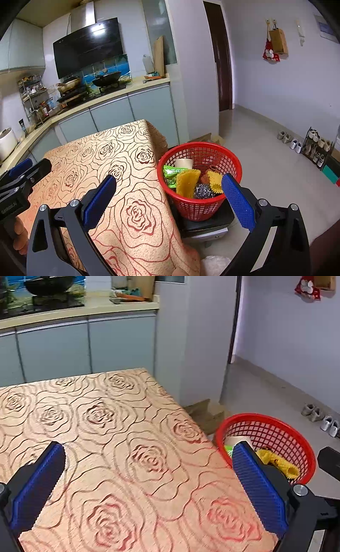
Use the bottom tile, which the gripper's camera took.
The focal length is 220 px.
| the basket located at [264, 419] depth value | 451 millimeters |
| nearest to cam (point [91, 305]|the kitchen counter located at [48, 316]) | the kitchen counter located at [48, 316] |
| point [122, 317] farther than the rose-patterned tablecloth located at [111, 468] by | 706 millimeters |
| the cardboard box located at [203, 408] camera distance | 1258 millimeters |
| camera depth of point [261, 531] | 232 millimeters |
